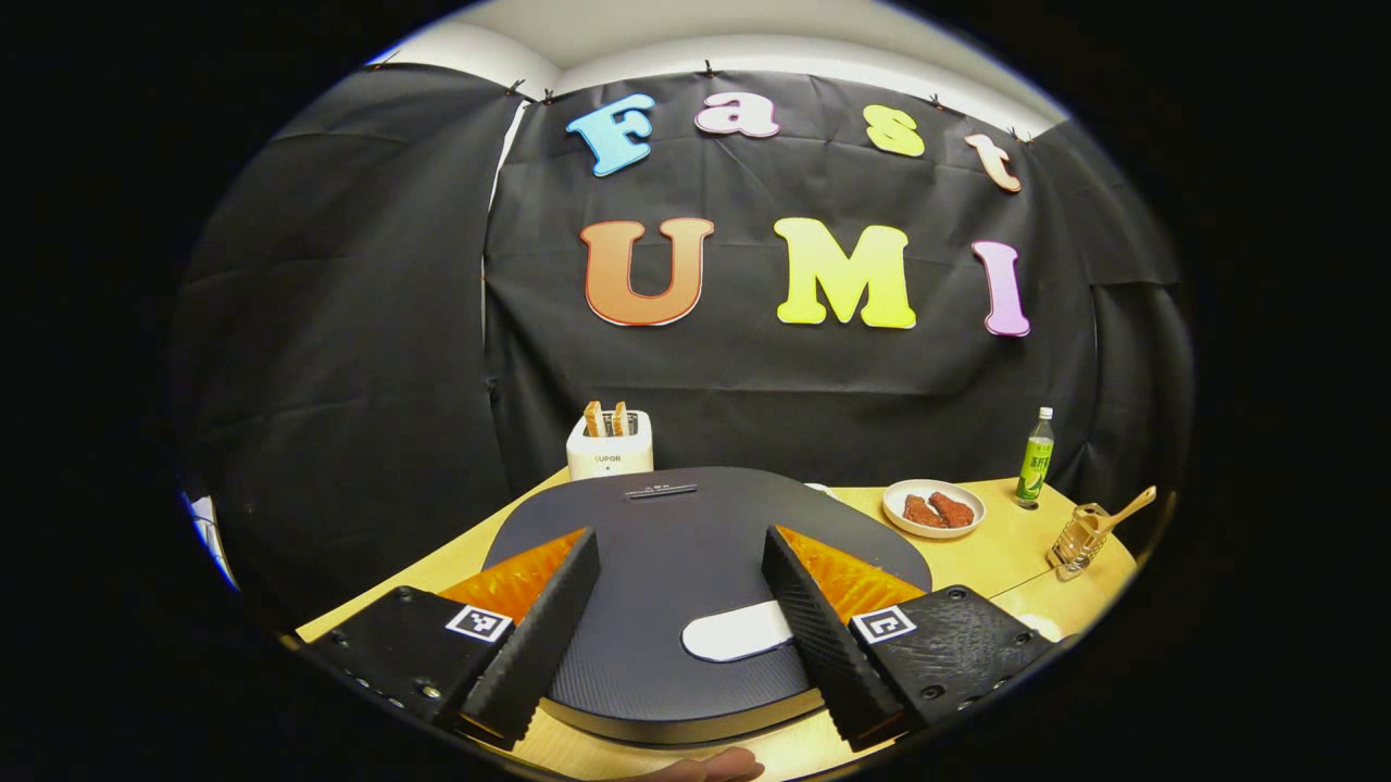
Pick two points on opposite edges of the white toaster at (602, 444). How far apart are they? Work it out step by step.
True size ≈ 11.7 cm
Endpoints: (568, 449), (652, 438)
Size in pixels = √((652 − 568)² + (449 − 438)²) = 85 px
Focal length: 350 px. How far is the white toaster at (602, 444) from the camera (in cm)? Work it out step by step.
Distance = focal length × true size ÷ size in pixels = 350 × 11.7 ÷ 85 = 48.2 cm
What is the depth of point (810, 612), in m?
0.082
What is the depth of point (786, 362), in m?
0.700
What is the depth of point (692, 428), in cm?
73.9
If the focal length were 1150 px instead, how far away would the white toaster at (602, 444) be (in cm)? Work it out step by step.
Distance = focal length × true size ÷ size in pixels = 1150 × 11.7 ÷ 85 = 158.3 cm
